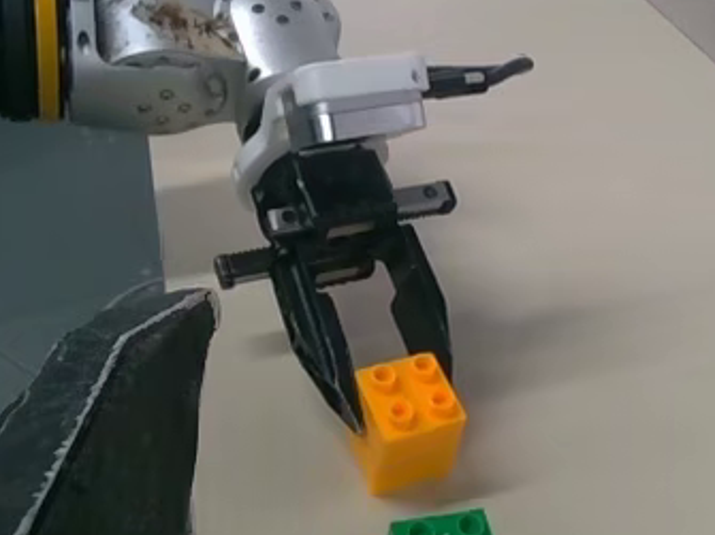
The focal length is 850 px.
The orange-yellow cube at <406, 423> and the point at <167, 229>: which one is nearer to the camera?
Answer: the orange-yellow cube at <406, 423>
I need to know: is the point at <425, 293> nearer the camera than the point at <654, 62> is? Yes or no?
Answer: yes
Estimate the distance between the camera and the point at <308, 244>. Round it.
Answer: 32 centimeters
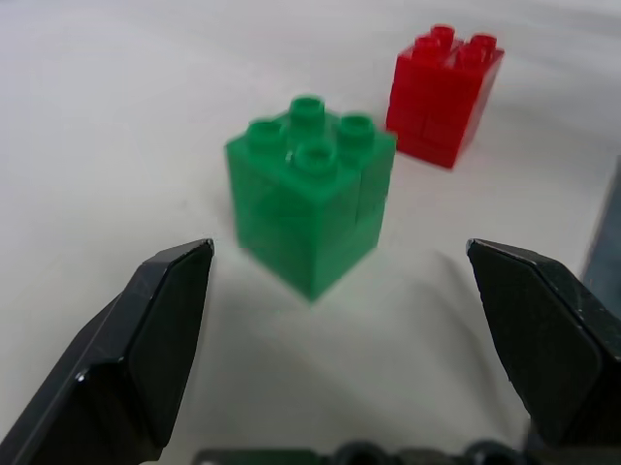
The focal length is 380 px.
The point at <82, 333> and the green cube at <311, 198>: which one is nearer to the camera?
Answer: the point at <82, 333>
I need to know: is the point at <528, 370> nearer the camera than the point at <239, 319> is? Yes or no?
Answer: yes
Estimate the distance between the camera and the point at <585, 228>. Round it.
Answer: 13 centimeters
